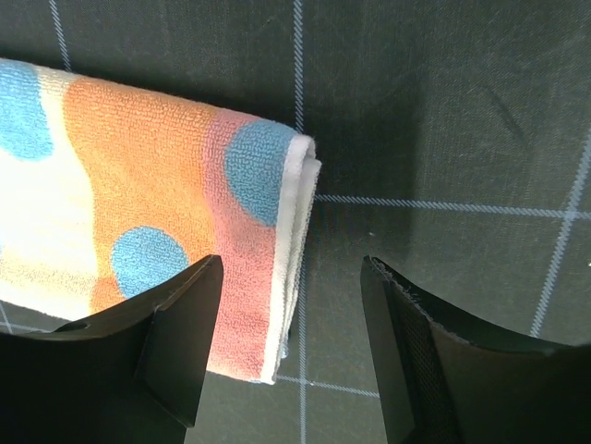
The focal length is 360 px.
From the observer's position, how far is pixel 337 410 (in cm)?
20.3

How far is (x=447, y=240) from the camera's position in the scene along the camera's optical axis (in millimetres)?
150

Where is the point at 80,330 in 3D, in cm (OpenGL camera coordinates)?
(-4.0, -2.0, -6.7)

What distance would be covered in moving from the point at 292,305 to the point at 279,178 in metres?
0.071

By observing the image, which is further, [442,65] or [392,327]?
[442,65]

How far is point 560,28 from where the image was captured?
0.114 meters

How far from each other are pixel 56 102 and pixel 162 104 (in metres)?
0.045

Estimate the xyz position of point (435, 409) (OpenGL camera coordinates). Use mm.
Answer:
(28, -38, -72)

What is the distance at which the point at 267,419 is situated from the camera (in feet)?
0.722

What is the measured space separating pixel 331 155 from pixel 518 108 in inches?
2.71

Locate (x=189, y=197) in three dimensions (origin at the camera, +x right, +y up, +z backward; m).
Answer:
(-0.043, 0.010, -0.146)

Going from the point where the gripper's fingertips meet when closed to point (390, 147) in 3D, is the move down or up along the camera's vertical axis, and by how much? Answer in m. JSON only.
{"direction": "up", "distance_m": 0.047}

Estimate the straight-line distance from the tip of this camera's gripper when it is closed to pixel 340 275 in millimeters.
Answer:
31

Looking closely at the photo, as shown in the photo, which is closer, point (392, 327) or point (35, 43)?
point (392, 327)

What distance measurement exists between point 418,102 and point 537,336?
0.373ft

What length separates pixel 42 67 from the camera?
5.78 inches

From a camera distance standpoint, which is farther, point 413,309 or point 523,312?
point 523,312

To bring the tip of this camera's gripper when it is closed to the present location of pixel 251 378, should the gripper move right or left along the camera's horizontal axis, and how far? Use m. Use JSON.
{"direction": "left", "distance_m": 0.019}

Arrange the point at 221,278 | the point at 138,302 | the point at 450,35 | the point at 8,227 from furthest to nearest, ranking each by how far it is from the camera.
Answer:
the point at 8,227 → the point at 221,278 → the point at 450,35 → the point at 138,302

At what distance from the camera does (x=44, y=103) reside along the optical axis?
14.2 centimetres

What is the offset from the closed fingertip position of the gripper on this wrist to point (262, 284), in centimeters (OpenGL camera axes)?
(-1.2, -1.0, -1.1)

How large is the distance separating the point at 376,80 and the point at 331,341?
0.413 ft

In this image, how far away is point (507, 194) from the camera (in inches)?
5.39

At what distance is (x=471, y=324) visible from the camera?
0.271 feet

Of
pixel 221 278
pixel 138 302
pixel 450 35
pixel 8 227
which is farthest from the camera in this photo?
pixel 8 227

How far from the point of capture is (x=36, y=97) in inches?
5.58

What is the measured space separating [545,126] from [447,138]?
0.106 feet
